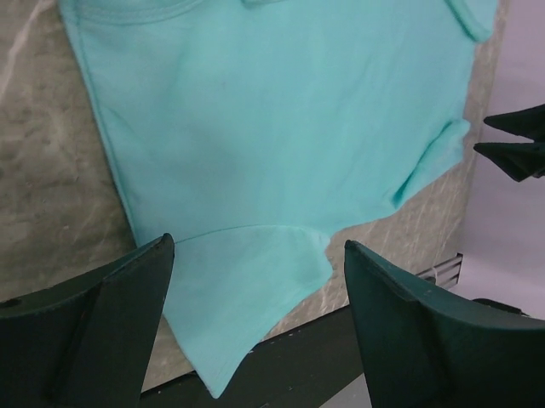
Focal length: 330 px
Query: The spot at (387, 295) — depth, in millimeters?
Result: 94
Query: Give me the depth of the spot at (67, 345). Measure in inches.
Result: 2.9
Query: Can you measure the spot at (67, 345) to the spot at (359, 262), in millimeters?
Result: 93
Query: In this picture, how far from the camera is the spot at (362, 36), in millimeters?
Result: 310
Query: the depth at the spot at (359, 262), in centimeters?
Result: 12.3
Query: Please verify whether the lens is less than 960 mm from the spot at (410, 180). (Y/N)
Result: Y
